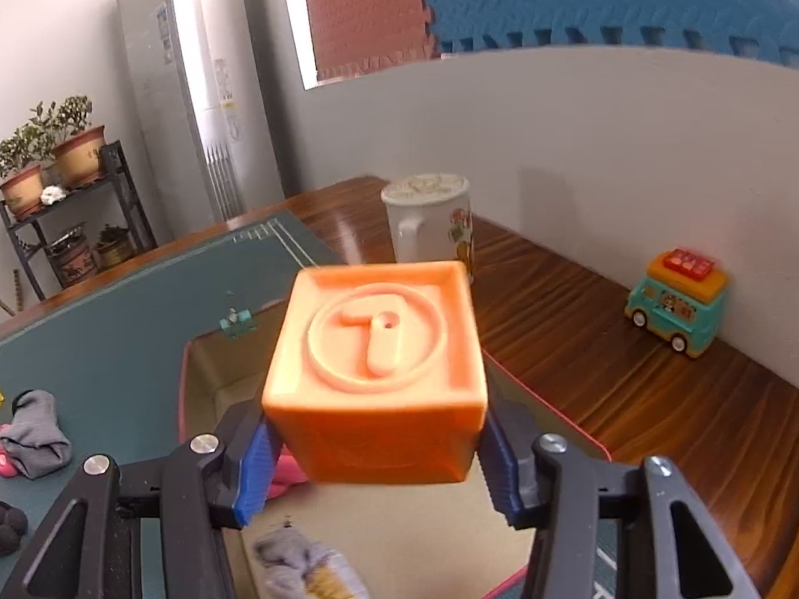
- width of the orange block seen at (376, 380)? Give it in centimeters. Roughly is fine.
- 5 centimeters
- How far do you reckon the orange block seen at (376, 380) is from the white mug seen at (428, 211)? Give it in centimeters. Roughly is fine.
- 25 centimeters
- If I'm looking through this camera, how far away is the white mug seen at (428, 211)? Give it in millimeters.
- 324 millimeters
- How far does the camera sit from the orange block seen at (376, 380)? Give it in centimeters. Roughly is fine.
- 9 centimeters
